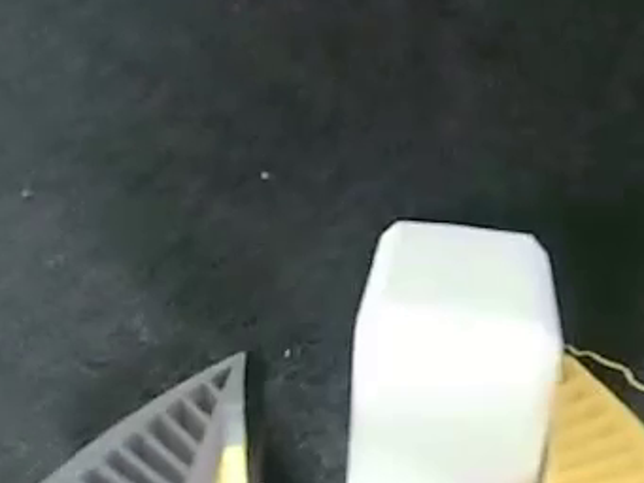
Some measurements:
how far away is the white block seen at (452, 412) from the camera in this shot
11.4 centimetres

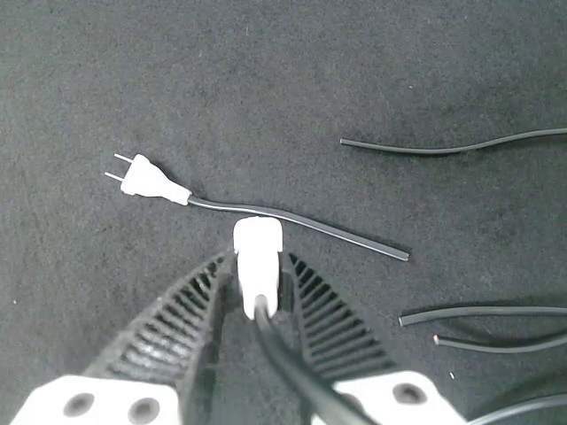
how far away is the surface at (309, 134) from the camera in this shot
22.7 centimetres

